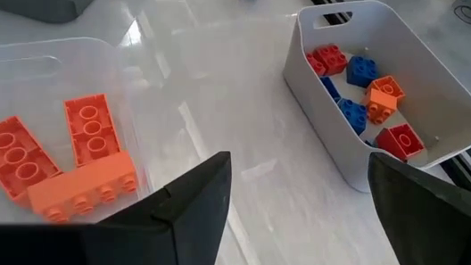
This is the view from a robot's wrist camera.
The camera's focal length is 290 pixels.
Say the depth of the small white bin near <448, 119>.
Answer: 314 mm.
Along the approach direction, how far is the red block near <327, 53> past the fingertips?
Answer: 267 mm.
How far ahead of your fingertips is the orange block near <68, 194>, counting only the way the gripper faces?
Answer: 63 mm.
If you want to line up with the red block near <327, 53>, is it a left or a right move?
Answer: Right.
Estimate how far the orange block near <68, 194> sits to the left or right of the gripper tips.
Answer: Left 144 mm.
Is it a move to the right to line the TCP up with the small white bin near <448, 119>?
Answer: Yep.
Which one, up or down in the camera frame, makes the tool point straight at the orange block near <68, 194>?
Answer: Down.
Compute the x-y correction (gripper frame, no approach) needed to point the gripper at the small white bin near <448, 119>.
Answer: Right 181 mm, down 56 mm.
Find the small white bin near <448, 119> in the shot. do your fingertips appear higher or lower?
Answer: Lower.
